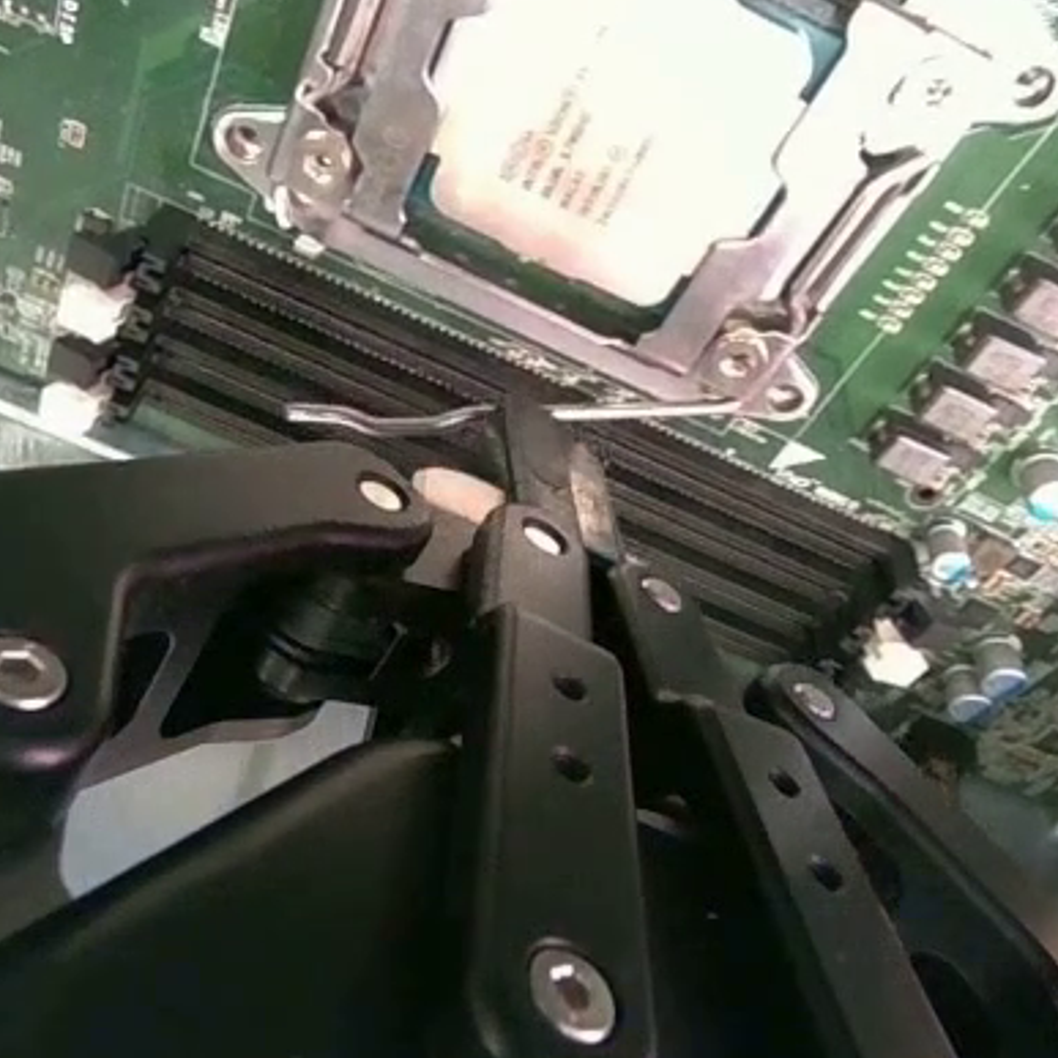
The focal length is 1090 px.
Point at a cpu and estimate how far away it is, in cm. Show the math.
Position in the image: (643, 99)
Edges: (459, 51), (771, 191)
Size in the image = √((771 − 459)² + (191 − 51)²) = 342 px
Real size ≈ 4.7 cm
Depth = focal length × real size ÷ size in the image = 1090 × 4.7 ÷ 342 = 15.0 cm
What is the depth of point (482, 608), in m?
0.11
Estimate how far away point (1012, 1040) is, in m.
0.09
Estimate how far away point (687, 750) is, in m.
0.10
